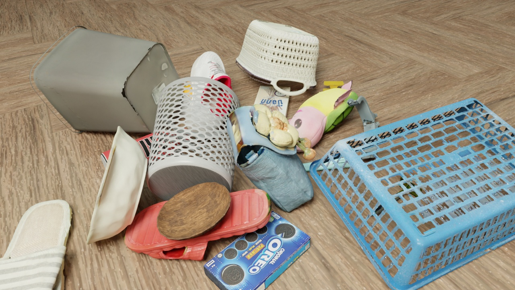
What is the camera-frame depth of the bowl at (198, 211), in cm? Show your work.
Opposite edges: (158, 229), (229, 193)
Physical size across the line of sight ≈ 11.8 cm
Size in pixels = √((229 − 158)² + (229 − 193)²) = 80 px
Focal length ≈ 370 px
Depth = focal length × physical size / size in pixels = 370 × 11.8 / 80 = 54.6 cm
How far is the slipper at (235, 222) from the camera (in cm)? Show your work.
Opposite edges: (124, 239), (270, 218)
Physical size across the line of sight ≈ 23.2 cm
Size in pixels = √((270 − 124)² + (239 − 218)²) = 148 px
Depth = focal length × physical size / size in pixels = 370 × 23.2 / 148 = 58.0 cm
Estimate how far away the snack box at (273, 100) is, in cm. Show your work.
Opposite edges: (257, 93), (288, 105)
Physical size across the line of sight ≈ 8.1 cm
Size in pixels = √((288 − 257)² + (105 − 93)²) = 33 px
Depth = focal length × physical size / size in pixels = 370 × 8.1 / 33 = 90.8 cm
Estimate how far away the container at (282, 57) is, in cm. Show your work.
Opposite edges: (237, 56), (316, 85)
Physical size across the line of sight ≈ 21.7 cm
Size in pixels = √((316 − 237)² + (85 − 56)²) = 84 px
Depth = focal length × physical size / size in pixels = 370 × 21.7 / 84 = 95.6 cm
